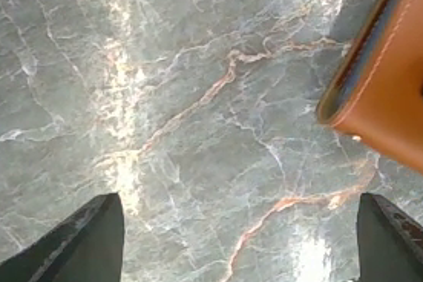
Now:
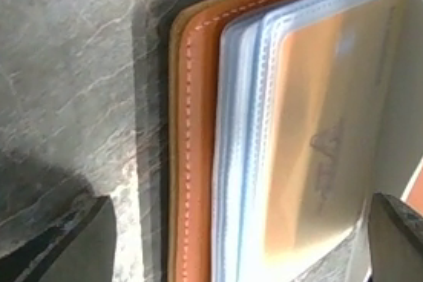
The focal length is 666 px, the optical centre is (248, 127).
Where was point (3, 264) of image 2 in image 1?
on the gripper
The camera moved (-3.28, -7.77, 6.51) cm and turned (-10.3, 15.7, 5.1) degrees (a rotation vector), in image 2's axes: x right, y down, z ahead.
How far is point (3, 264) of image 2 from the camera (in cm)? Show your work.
In image 1: it moves with the camera, so can't triangulate
Depth by eye ≈ 10.1 cm
